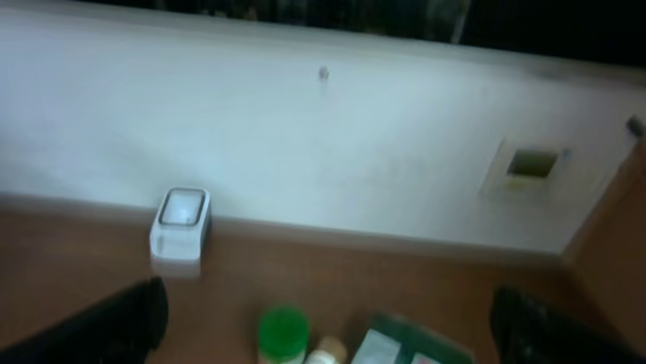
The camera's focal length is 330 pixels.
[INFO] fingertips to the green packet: 11 centimeters right, then 32 centimeters down, then 24 centimeters forward.
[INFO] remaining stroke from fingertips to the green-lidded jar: 24 centimeters.
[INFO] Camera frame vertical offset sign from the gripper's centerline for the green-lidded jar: Down.
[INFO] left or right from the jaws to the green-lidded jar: Left.
